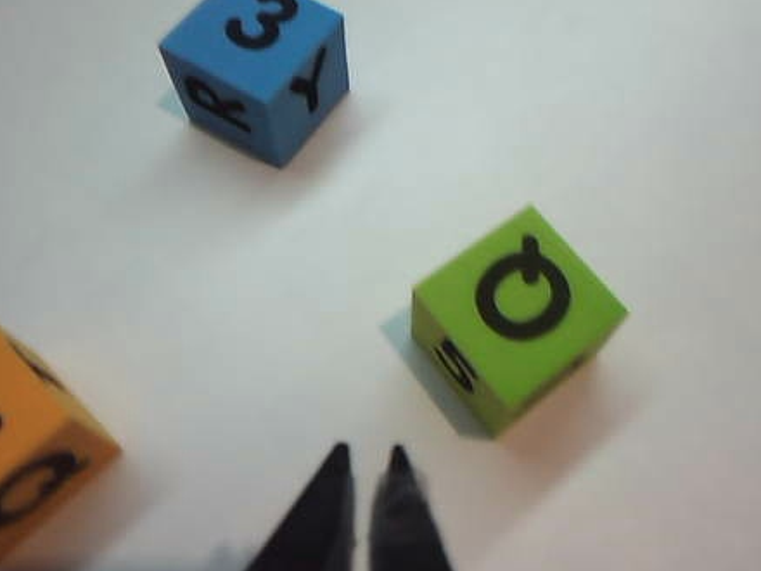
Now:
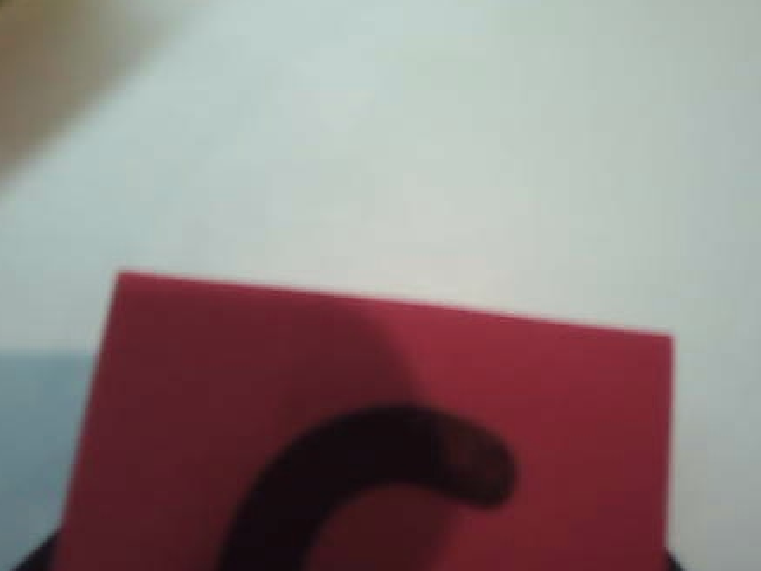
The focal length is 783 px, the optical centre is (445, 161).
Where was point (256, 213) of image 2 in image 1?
[670, 527]
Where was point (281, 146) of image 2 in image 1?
[681, 491]
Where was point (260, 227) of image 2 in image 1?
[672, 535]
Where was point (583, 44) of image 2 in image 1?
out of view
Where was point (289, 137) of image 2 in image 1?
[685, 487]
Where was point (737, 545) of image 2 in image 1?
out of view
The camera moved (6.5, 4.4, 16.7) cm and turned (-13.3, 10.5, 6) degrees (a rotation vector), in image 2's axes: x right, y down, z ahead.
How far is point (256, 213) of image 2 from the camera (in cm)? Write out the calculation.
Match in image 1: (670, 527)
Lens distortion: small
Corrected for the turn = (670, 527) rotated by (13.3, -10.5, -6) degrees = (534, 300)
Shift in x = 534 - 256 = 278 px
Pixels from centre = 534 - 445 = 89 px
Depth = (focal length * move right - pixels from centre * move ahead) / shift = (783 * 6.5 - 89 * 16.7) / 278 = (5089.5 - 1486.3) / 278 = 3603.2 / 278 = 13.0 cm
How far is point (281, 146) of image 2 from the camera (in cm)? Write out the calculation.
Match in image 1: (681, 491)
Lens distortion: small
Corrected for the turn = (681, 491) rotated by (13.3, -10.5, -6) degrees = (542, 268)
Shift in x = 542 - 281 = 261 px
Pixels from centre = 542 - 445 = 97 px
Depth = (focal length * move right - pixels from centre * move ahead) / shift = (783 * 6.5 - 97 * 16.7) / 261 = (5089.5 - 1619.9) / 261 = 3469.6 / 261 = 13.3 cm
